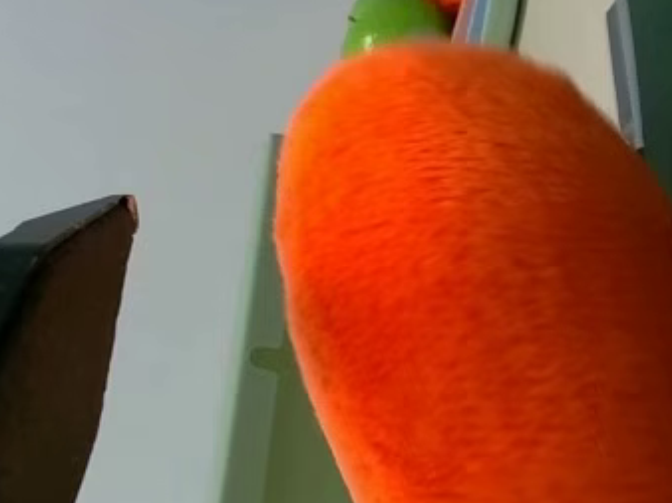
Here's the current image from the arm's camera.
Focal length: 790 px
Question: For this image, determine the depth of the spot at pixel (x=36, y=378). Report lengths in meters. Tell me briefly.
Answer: The spot at pixel (x=36, y=378) has a depth from the camera of 0.071 m.

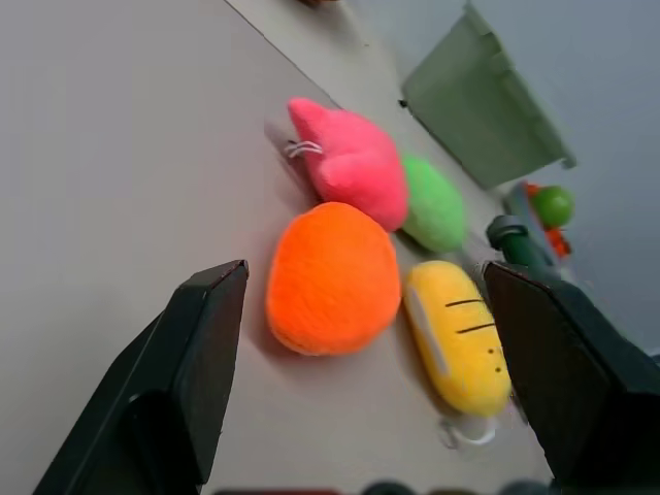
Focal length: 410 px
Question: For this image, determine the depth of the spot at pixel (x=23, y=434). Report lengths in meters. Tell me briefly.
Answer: The spot at pixel (x=23, y=434) has a depth from the camera of 0.104 m.

